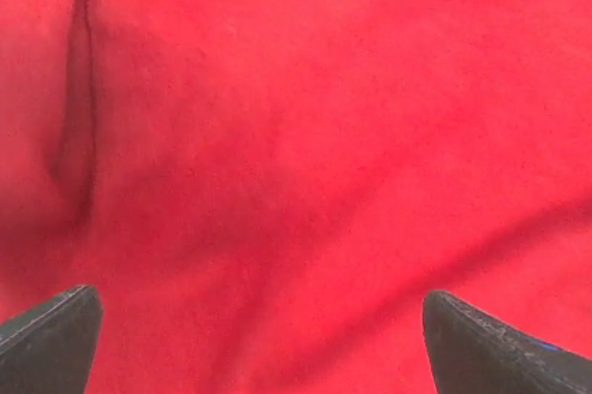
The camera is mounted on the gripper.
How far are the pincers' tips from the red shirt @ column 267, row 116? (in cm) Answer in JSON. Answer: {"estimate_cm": 8.8}
